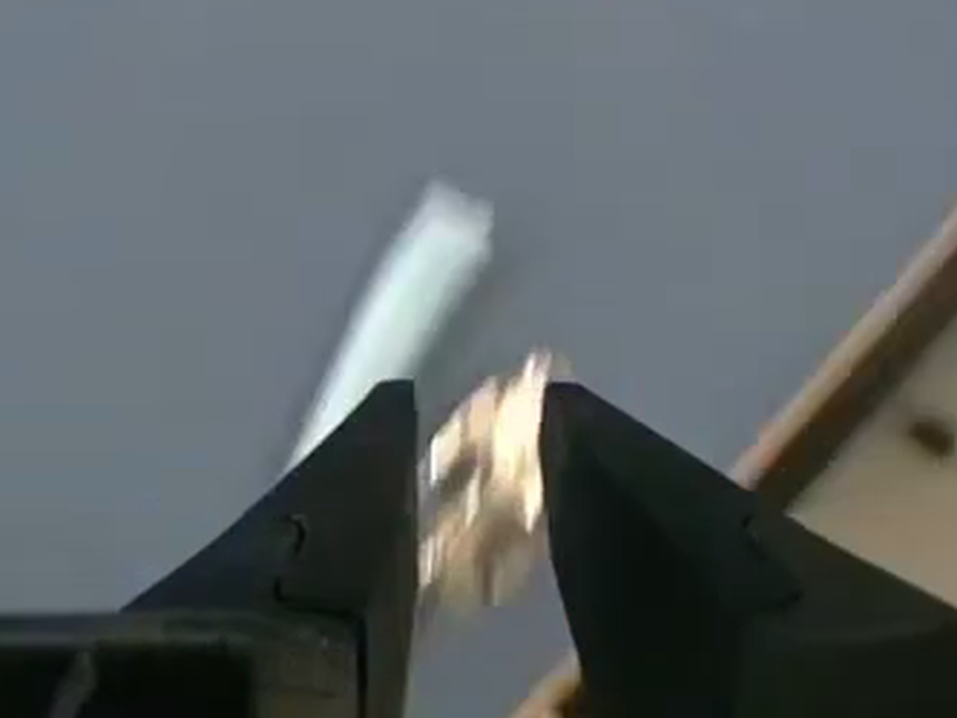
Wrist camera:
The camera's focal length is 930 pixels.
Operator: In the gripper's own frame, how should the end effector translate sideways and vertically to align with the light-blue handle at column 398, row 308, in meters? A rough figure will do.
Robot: You'd move 0.01 meters left and 0.02 meters down.
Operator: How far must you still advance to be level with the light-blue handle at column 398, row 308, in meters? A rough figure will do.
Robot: It's 0.09 meters.
